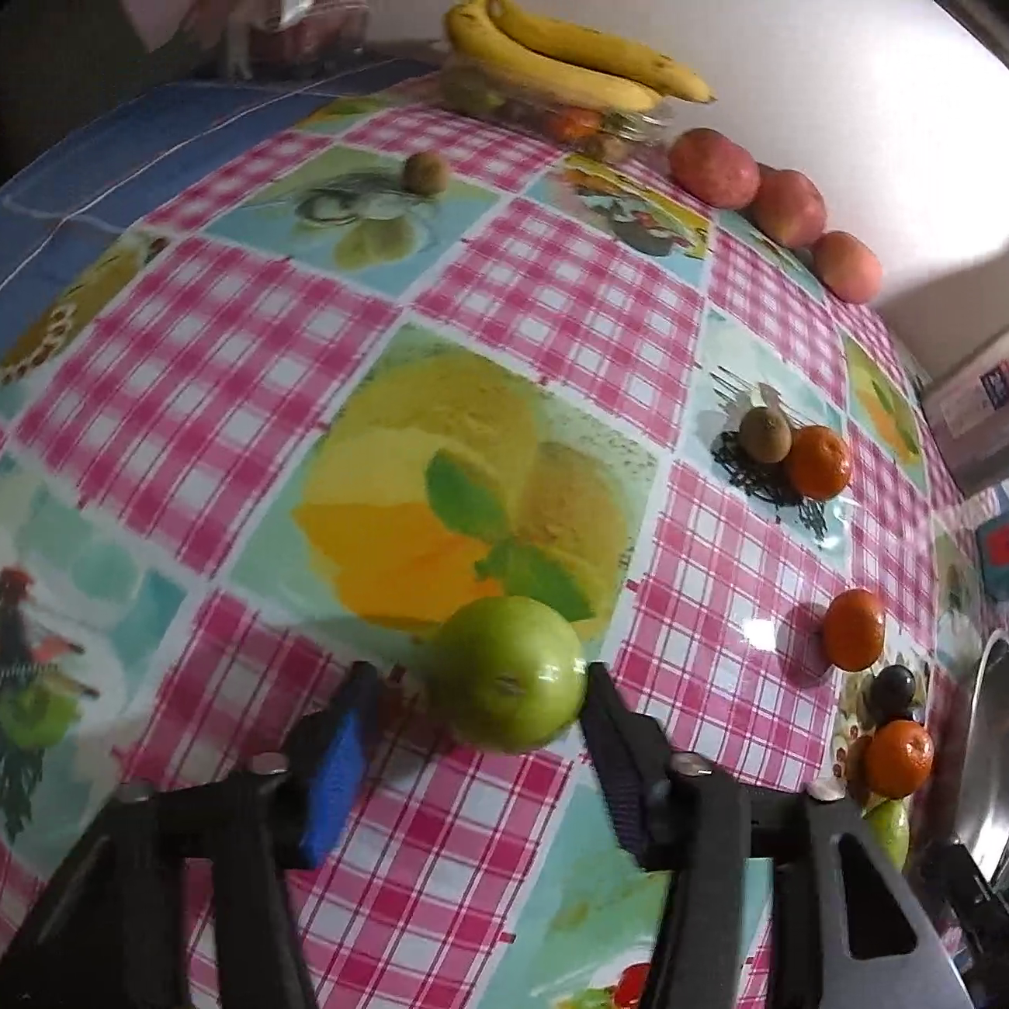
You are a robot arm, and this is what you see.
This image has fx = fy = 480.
If you swept your eyes down from the top edge of the picture, which of the green apple or the kiwi would you come to first?

The kiwi

Tearing strips off a print of this image starting at its bottom, which of the green apple or the kiwi is torn away first?

The green apple

A rangefinder aimed at the kiwi accidentally measured the green apple instead. Is the resulting reading for the kiwi too high or too low?

Too low

